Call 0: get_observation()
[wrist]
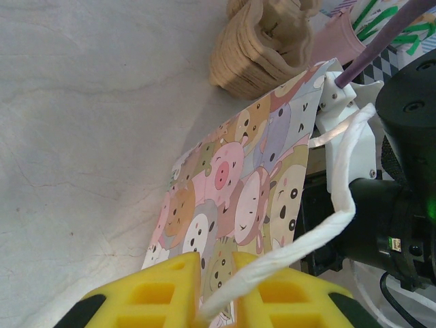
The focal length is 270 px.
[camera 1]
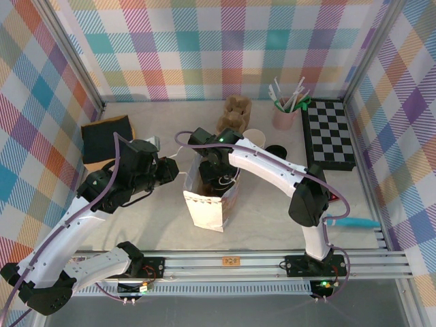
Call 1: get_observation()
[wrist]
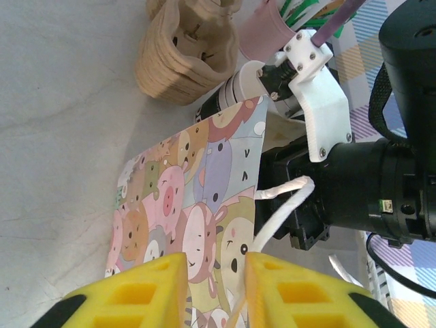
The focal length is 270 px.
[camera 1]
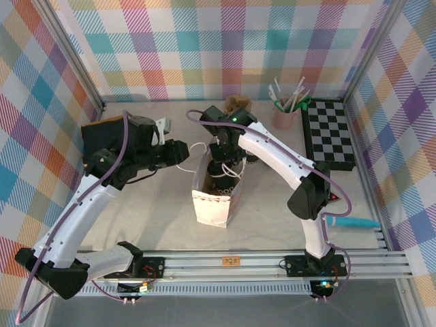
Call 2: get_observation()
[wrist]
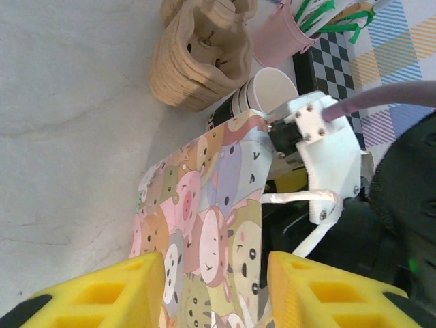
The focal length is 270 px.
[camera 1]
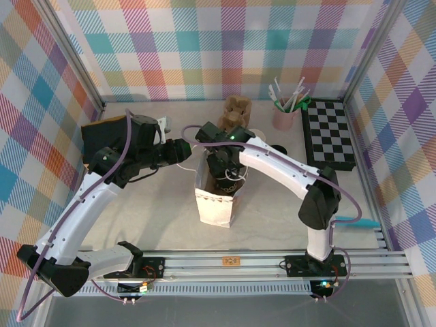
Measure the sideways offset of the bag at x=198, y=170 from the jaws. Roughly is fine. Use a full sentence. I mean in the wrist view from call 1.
The sideways correction needed to align the end effector with the bag at x=198, y=170 is 12 mm left.
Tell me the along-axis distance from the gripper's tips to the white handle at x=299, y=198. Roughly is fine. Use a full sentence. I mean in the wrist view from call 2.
The gripper's remaining advance to be level with the white handle at x=299, y=198 is 69 mm.
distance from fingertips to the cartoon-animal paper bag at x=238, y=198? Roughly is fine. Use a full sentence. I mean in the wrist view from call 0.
The gap between the jaw tips and the cartoon-animal paper bag at x=238, y=198 is about 98 mm.
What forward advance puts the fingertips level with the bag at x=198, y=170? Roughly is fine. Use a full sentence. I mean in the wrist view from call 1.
Only counting the approach direction, the bag at x=198, y=170 is forward of the fingertip plane by 95 mm.
